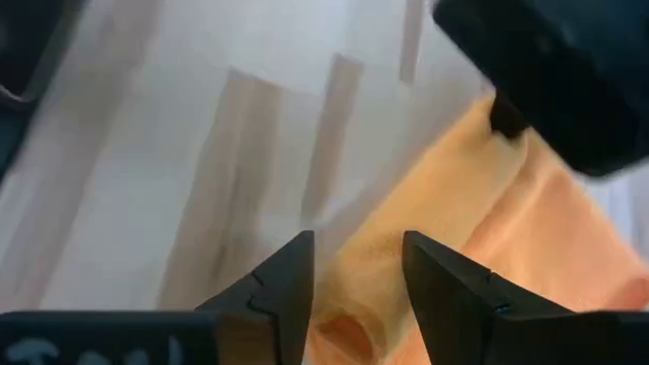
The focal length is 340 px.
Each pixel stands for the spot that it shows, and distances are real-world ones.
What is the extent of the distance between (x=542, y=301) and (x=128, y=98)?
0.14 m

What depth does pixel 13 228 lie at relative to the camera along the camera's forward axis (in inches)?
4.29

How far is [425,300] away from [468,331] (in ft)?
0.07

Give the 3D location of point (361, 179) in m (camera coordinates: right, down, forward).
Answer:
(0.017, -0.001, 0.157)

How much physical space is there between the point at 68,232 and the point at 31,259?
0.50 inches

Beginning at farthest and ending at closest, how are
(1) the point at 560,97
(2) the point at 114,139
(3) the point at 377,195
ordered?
(3) the point at 377,195
(2) the point at 114,139
(1) the point at 560,97

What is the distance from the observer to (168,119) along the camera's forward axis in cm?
13.2

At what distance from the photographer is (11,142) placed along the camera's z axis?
0.11 metres

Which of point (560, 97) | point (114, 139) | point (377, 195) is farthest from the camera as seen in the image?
point (377, 195)

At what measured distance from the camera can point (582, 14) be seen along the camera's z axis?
0.08 metres

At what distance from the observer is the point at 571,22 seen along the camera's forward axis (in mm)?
76

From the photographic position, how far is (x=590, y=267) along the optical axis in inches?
7.47

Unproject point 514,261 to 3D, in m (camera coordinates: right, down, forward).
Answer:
(0.099, 0.041, 0.172)

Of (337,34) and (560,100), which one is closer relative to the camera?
(560,100)

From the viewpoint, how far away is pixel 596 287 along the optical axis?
188 millimetres

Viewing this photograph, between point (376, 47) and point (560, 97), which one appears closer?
point (560, 97)

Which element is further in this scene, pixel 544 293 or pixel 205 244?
pixel 544 293

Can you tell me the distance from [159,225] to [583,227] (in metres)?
0.22

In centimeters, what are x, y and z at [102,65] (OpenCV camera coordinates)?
(-8.4, -4.4, 12.7)

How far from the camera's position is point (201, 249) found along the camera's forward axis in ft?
0.42

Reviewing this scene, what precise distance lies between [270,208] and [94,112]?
7.4 cm

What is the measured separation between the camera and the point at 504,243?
17.0cm
